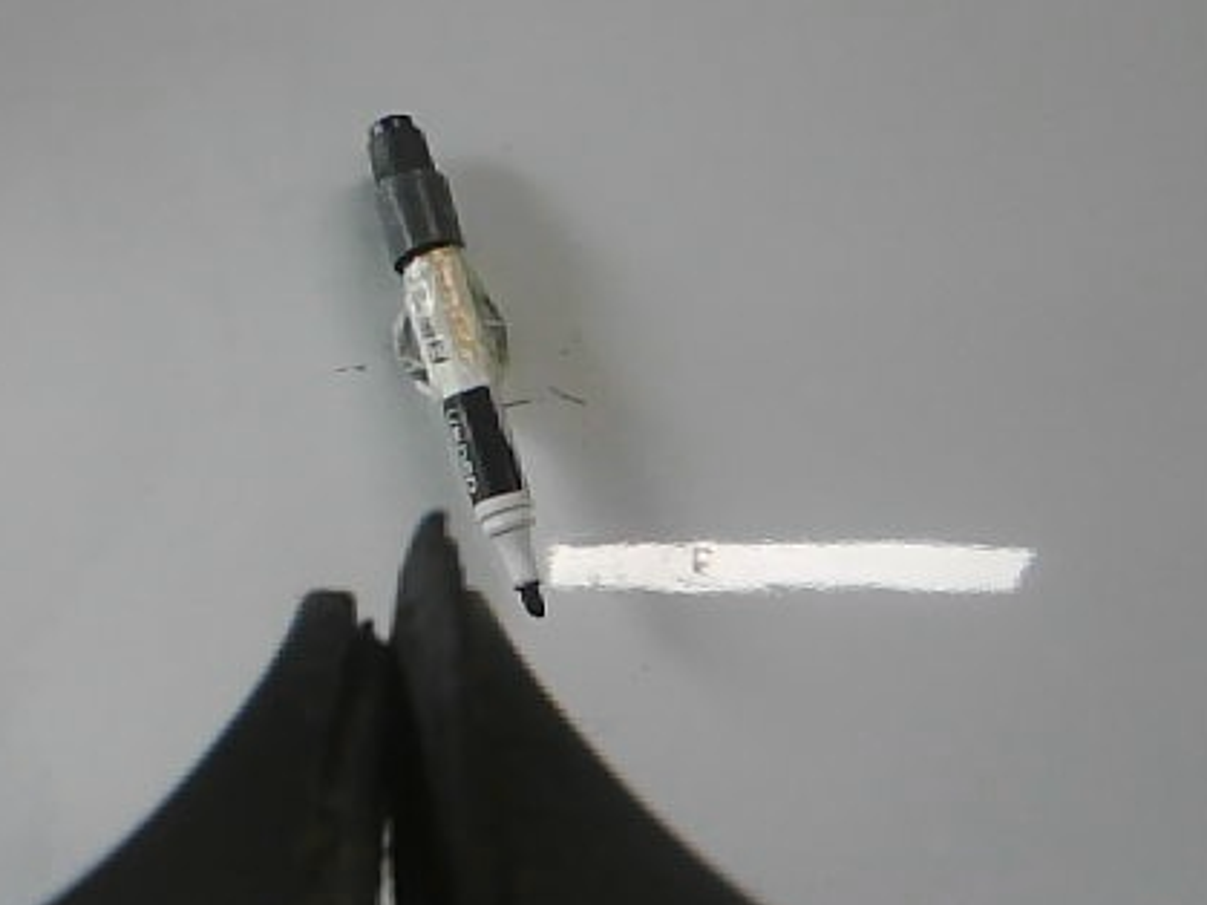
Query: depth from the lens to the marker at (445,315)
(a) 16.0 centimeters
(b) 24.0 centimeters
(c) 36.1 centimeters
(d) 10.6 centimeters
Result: c
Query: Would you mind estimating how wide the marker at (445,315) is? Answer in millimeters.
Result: 18 millimeters
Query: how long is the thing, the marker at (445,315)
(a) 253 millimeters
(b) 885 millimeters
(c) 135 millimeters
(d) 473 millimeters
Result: c
